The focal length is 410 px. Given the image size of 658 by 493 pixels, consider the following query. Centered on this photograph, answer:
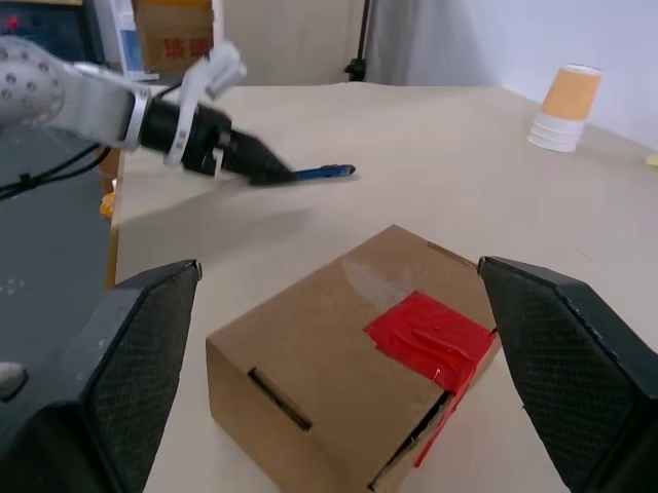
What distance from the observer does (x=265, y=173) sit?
0.40 meters

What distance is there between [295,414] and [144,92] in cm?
29.5

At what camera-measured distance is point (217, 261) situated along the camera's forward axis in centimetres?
30.6

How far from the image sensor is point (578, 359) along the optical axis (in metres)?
0.07

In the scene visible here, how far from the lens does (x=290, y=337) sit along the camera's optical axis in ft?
0.58

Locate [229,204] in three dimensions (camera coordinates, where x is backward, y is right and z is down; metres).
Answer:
(-0.377, -0.084, -0.040)

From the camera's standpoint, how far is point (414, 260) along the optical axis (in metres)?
0.23

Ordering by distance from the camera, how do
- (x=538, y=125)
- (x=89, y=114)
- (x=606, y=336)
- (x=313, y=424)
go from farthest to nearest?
(x=538, y=125), (x=89, y=114), (x=313, y=424), (x=606, y=336)

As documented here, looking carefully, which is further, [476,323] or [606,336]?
[476,323]

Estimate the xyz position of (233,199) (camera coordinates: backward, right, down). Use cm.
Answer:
(-38.5, -8.2, -4.5)

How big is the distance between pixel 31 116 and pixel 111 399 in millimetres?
317

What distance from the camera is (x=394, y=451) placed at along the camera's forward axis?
0.13 meters

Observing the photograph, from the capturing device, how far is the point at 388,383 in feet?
0.52

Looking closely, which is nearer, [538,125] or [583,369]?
[583,369]

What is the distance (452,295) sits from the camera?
208 mm

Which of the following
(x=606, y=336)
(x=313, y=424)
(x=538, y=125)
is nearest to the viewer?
(x=606, y=336)

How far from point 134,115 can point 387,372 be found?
28.9 centimetres

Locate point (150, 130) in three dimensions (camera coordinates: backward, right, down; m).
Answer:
(-0.334, -0.141, -0.097)

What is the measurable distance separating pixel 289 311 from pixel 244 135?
236 millimetres

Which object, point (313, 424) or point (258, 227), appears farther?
point (258, 227)

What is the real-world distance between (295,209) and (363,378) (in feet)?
0.79

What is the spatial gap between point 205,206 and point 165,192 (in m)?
0.05

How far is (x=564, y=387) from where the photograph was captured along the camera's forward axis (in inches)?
2.72
